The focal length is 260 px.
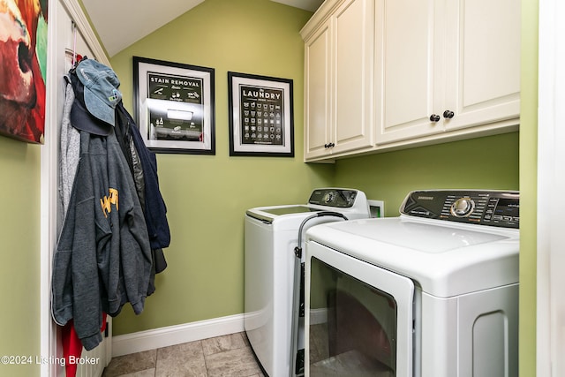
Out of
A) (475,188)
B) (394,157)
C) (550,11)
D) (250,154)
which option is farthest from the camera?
(250,154)

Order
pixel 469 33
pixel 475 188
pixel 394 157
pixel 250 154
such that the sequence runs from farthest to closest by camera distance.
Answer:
pixel 250 154, pixel 394 157, pixel 475 188, pixel 469 33

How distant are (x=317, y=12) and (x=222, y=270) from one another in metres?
2.11

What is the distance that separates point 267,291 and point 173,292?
869mm

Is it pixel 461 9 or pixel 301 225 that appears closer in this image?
pixel 461 9

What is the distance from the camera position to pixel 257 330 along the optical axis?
1.76 meters

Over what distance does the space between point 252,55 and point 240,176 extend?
1005 mm

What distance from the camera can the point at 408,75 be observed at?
1.25 metres

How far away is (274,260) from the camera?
1490 millimetres

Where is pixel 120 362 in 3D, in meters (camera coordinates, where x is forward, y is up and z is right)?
(1.79, -1.18, -1.10)

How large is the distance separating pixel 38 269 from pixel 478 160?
188 cm

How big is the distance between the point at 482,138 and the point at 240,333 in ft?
6.91

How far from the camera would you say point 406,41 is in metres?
1.25

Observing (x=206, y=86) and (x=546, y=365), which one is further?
(x=206, y=86)

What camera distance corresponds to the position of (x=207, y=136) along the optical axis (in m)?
2.05

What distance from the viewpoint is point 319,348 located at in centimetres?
113

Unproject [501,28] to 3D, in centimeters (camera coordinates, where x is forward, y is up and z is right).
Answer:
(90, 54, 75)

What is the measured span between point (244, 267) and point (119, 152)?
1.32 metres

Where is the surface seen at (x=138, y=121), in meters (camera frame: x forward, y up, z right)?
(1.88, 0.48, -1.03)

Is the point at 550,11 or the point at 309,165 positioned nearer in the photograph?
the point at 550,11

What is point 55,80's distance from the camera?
100 centimetres

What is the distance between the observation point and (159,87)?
6.31 ft

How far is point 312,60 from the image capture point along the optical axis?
2.14 m
